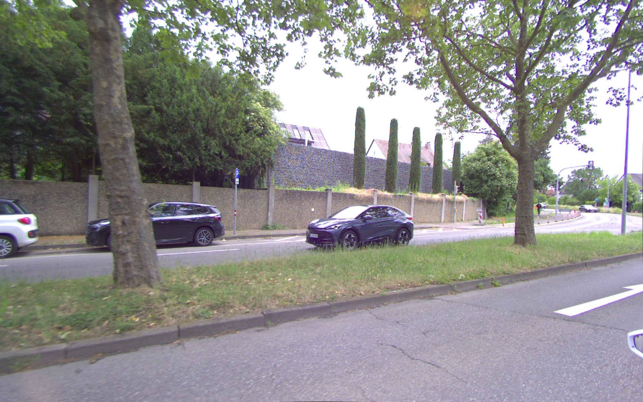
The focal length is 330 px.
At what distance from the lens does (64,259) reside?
8355 millimetres

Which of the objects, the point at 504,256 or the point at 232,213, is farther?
the point at 232,213

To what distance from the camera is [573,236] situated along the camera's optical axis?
13.8 m

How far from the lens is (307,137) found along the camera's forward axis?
53.2m

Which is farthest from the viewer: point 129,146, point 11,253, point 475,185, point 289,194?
point 475,185

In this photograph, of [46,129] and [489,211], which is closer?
[46,129]

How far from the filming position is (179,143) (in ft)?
49.0

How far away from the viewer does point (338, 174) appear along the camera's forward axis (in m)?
25.0

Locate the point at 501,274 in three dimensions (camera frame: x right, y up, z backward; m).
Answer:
(3.74, -1.44, -6.94)

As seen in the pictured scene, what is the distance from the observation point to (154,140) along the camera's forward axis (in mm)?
14477

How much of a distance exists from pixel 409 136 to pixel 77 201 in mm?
24151

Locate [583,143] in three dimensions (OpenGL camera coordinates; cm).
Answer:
(883, 196, -1123)

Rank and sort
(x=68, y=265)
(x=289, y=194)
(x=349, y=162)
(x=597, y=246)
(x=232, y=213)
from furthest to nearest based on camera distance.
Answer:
(x=349, y=162) > (x=289, y=194) > (x=232, y=213) > (x=597, y=246) > (x=68, y=265)

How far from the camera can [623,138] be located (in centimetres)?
1648

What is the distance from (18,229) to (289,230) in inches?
403

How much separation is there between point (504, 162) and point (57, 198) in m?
35.0

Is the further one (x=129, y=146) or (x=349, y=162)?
(x=349, y=162)

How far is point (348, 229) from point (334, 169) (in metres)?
13.6

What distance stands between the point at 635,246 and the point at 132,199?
1543cm

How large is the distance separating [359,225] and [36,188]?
12095 millimetres

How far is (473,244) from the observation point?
10865mm

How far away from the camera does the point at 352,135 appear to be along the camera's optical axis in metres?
24.6

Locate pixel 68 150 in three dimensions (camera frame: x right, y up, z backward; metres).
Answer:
(-10.07, 1.99, -13.00)
